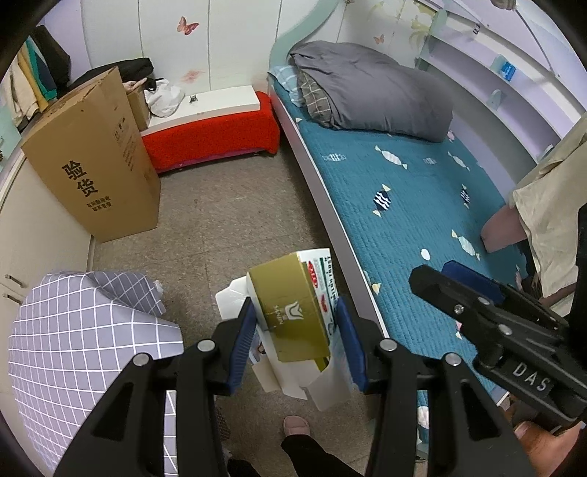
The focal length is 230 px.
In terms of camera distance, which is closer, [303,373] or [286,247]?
[303,373]

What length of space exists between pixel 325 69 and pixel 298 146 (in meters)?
0.422

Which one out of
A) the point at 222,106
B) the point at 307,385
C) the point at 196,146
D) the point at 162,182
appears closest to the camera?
the point at 307,385

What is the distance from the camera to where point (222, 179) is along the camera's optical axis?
1.264m

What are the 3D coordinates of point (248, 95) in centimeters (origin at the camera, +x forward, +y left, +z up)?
(109.0, 27.2, 87.4)

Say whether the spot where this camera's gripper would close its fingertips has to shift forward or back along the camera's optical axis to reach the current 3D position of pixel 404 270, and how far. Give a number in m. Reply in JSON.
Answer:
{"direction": "forward", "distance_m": 0.507}

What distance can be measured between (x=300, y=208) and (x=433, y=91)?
1.010m

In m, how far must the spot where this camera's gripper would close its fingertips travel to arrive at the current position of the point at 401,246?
0.650

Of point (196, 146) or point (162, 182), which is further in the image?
point (162, 182)

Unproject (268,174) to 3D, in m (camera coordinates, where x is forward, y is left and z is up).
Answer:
(1.317, 0.162, 0.431)

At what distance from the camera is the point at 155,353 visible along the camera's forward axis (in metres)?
0.229

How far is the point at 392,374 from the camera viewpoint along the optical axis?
0.060 metres

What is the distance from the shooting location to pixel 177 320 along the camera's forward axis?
34.44 inches

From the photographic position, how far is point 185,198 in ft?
3.872

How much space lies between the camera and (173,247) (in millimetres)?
1035

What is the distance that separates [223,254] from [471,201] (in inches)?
49.82

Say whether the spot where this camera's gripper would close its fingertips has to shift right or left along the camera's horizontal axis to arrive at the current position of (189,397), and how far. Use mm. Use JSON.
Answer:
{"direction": "left", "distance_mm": 31}

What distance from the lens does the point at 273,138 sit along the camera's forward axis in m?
1.239

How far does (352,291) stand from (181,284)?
0.755m

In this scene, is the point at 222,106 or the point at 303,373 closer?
the point at 303,373

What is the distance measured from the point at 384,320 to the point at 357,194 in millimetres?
432

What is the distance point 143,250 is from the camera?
100.2 cm

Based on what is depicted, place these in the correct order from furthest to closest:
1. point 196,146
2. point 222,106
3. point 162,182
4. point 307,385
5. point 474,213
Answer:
point 162,182 > point 196,146 > point 222,106 > point 474,213 > point 307,385

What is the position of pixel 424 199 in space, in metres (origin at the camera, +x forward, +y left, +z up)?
(0.801, -0.530, 0.189)

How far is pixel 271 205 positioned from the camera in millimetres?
1213

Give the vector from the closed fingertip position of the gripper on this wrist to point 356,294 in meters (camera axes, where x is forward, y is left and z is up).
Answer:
(0.575, -0.202, -0.126)

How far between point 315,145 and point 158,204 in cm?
92.0
